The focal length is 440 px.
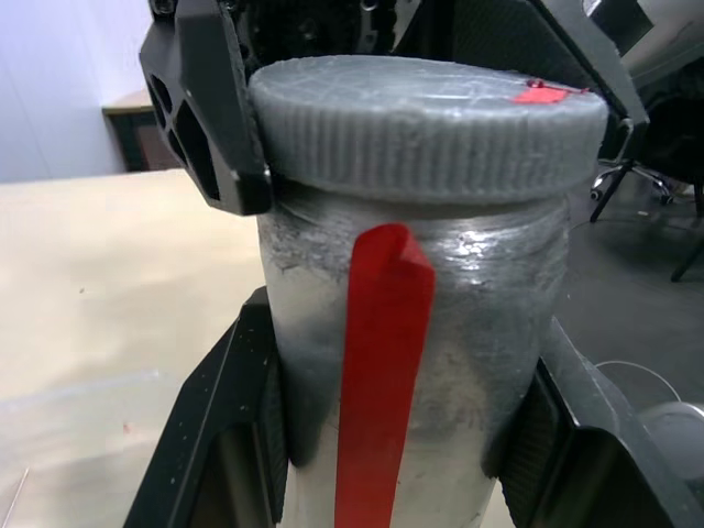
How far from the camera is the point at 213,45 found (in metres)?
0.066

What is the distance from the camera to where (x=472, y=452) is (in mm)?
66

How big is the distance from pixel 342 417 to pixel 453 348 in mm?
19

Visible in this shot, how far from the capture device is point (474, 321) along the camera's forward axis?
0.182 feet

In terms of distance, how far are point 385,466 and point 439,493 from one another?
0.012m

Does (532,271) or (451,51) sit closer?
(532,271)

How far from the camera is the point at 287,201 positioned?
0.190 ft

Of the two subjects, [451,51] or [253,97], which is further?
[451,51]

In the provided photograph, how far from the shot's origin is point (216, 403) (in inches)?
2.38

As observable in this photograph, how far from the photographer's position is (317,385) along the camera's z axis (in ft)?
0.208

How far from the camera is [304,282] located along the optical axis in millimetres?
58

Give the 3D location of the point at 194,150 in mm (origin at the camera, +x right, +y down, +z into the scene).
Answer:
(-27, -19, 73)

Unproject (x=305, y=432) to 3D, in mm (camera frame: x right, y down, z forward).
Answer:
(-8, 27, 70)

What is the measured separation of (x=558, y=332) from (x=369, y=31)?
84 mm

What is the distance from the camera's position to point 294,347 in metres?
0.064

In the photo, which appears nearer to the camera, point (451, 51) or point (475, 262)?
point (475, 262)

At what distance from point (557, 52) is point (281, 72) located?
1.67 inches

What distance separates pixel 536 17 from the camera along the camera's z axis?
6.7 centimetres

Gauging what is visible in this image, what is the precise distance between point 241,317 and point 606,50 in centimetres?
7.3

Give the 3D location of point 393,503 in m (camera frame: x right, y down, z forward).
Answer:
(0.007, 0.038, 0.068)

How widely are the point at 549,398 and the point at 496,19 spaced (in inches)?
2.47
